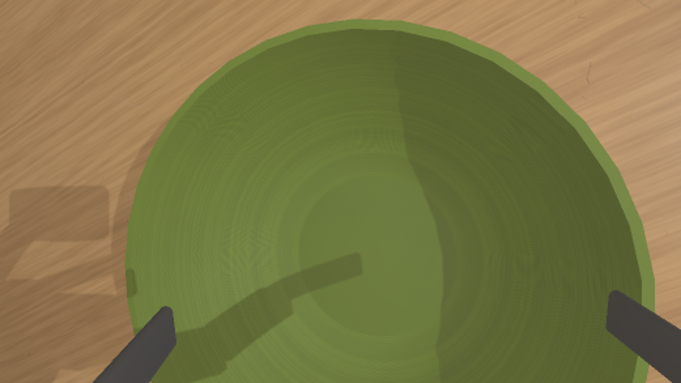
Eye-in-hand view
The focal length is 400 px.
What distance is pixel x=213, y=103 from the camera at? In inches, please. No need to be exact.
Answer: About 6 in.
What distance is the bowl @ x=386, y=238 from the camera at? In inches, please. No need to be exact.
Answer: About 7 in.
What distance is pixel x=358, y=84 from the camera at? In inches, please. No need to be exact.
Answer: About 6 in.
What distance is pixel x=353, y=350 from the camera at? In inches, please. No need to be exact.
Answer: About 7 in.
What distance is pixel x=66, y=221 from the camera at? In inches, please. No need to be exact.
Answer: About 9 in.
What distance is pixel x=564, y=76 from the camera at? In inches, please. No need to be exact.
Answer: About 6 in.
